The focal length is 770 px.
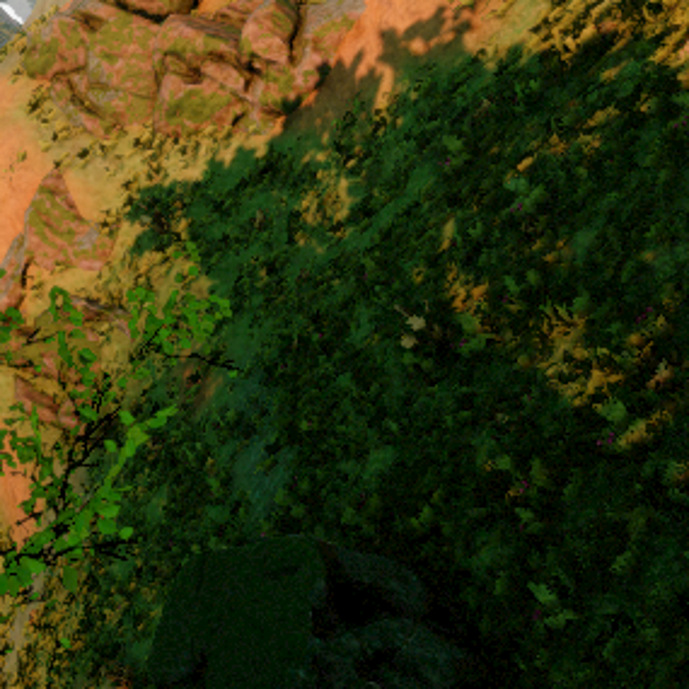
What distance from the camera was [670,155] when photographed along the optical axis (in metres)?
10.3

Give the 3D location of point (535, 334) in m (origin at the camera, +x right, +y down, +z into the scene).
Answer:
(2.17, -0.01, 10.15)

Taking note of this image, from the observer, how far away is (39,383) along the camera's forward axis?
1800 cm

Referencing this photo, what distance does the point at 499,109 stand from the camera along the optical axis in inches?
534

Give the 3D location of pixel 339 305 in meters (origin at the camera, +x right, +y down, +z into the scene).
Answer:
(-0.19, -0.58, 14.00)

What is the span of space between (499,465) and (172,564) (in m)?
6.59

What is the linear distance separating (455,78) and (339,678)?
1070 centimetres

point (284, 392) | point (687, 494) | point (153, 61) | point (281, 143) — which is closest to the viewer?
point (687, 494)

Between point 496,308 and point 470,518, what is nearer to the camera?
point 470,518

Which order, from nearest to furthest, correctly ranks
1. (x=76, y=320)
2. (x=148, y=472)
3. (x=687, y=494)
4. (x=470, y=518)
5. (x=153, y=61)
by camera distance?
(x=76, y=320)
(x=687, y=494)
(x=470, y=518)
(x=148, y=472)
(x=153, y=61)

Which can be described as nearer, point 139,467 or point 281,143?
point 139,467

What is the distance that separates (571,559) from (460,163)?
7155mm

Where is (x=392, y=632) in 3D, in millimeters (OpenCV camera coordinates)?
(468, 2806, 7414)

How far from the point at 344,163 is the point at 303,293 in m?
2.53

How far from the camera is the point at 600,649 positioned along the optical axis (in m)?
7.25

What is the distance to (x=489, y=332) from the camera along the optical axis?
10757 mm

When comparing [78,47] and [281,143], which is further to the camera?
[78,47]

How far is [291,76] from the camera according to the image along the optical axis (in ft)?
55.1

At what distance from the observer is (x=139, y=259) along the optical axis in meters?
17.6

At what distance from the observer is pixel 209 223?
56.0ft

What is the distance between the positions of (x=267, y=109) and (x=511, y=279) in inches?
344

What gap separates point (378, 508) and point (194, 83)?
11.4 m

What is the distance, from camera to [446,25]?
1499 cm
